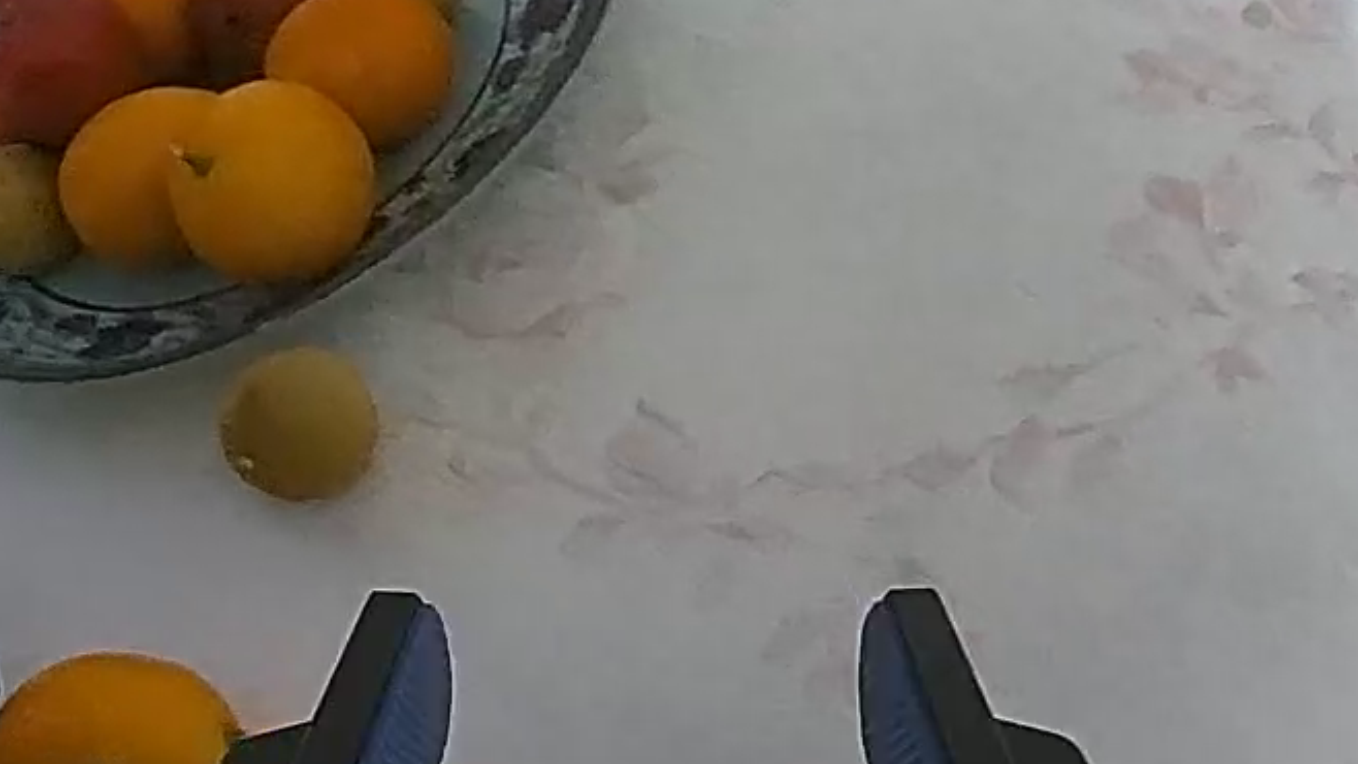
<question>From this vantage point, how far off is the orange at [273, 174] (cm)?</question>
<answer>19</answer>
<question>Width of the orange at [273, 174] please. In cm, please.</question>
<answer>3</answer>
